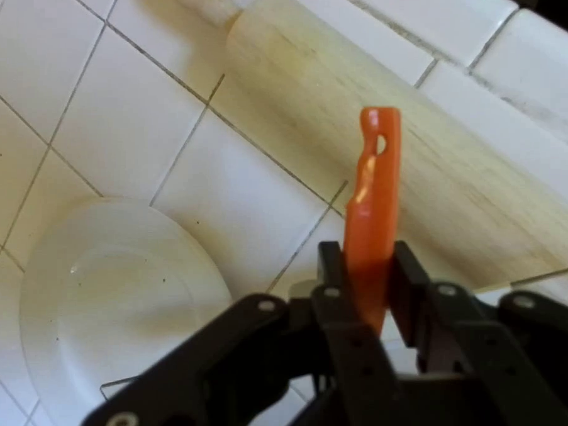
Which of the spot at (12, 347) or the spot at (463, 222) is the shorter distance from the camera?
spot at (463, 222)
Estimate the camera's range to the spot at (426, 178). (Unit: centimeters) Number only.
20.8
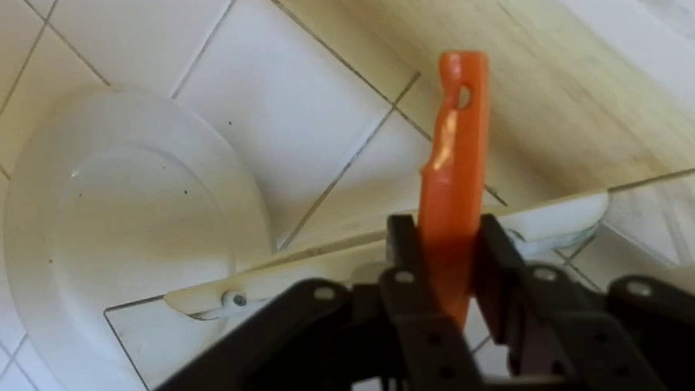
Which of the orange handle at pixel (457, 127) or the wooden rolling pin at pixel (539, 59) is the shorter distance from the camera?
orange handle
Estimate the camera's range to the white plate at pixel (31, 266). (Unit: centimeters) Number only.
37.8
